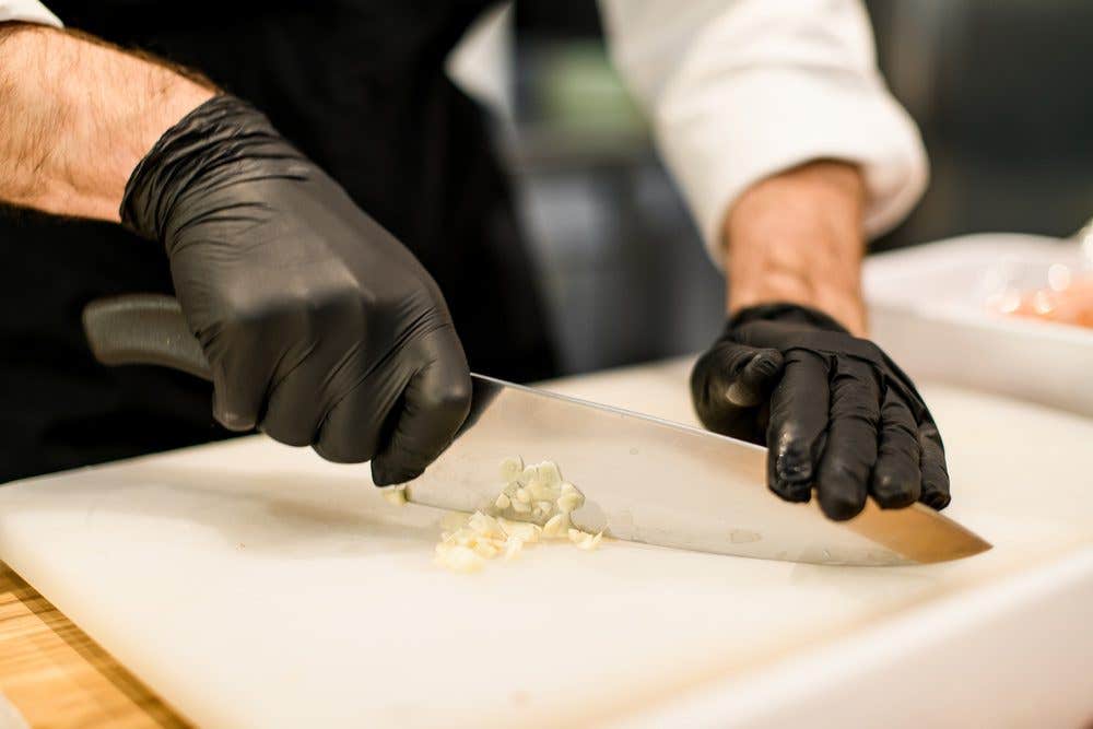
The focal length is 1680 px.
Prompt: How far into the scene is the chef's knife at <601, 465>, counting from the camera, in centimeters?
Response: 64.0 cm

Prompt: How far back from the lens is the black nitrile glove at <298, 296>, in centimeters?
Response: 60.0 cm

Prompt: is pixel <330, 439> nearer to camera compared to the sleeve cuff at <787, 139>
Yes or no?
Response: Yes

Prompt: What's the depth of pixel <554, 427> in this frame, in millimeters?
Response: 638 mm

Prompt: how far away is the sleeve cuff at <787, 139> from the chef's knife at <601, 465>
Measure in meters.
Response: 0.297 m

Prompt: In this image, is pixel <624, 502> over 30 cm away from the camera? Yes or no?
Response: Yes

